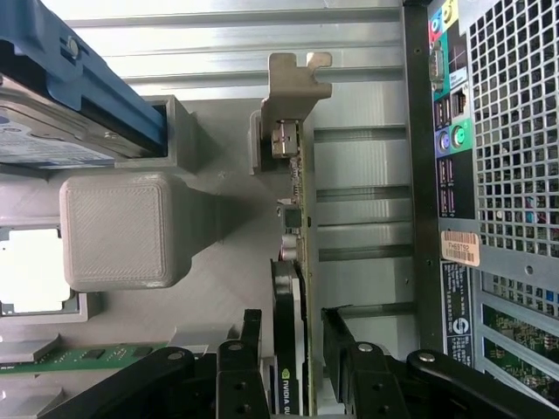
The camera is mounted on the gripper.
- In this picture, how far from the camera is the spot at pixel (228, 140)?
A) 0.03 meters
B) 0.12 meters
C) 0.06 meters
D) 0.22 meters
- D
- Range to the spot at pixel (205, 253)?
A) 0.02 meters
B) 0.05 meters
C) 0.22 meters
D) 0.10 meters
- C
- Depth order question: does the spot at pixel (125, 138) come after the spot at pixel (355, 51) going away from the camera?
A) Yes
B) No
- B
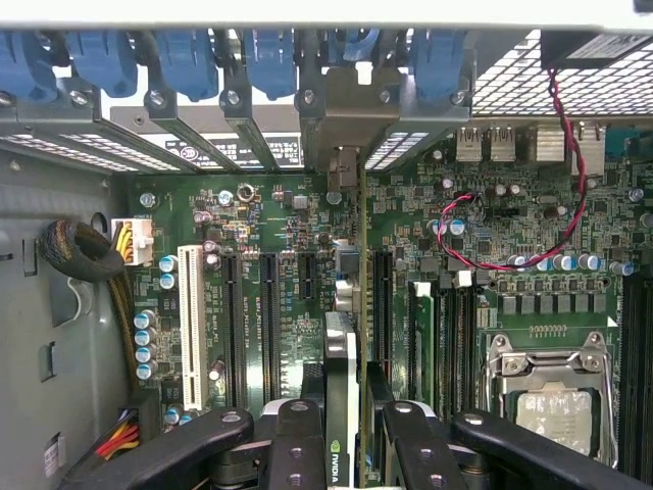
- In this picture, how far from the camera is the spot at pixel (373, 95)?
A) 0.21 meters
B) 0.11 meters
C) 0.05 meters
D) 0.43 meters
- B
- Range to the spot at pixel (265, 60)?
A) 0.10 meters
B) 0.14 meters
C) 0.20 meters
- A
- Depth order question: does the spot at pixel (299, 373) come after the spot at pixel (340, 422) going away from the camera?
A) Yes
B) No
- A
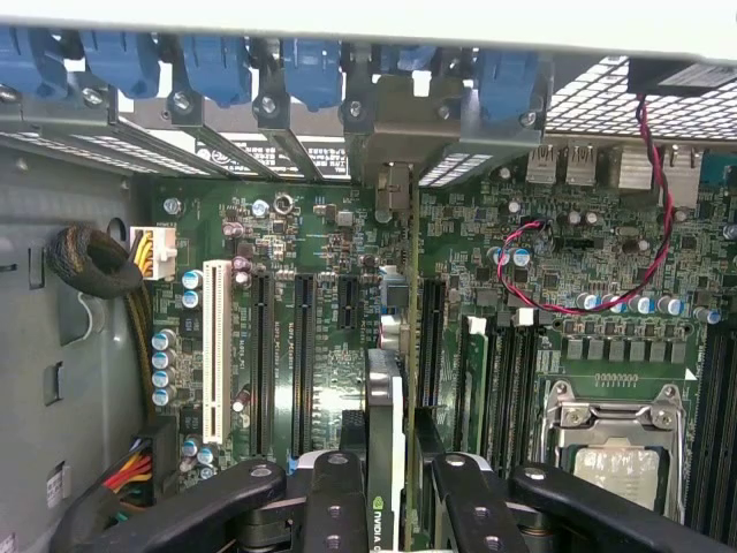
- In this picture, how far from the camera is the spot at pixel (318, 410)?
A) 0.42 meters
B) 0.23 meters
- B
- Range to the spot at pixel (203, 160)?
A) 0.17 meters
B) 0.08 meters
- A
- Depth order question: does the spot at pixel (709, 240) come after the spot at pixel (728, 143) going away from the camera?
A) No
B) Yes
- B
